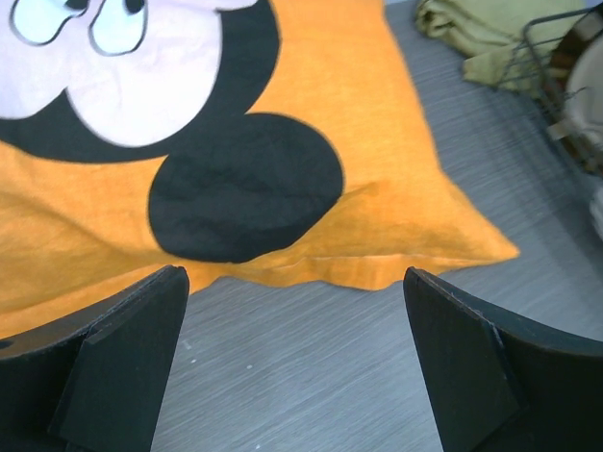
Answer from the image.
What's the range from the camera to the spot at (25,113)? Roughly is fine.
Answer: 258 mm
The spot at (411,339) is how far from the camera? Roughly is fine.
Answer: 418 mm
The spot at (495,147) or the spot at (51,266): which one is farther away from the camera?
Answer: The spot at (495,147)
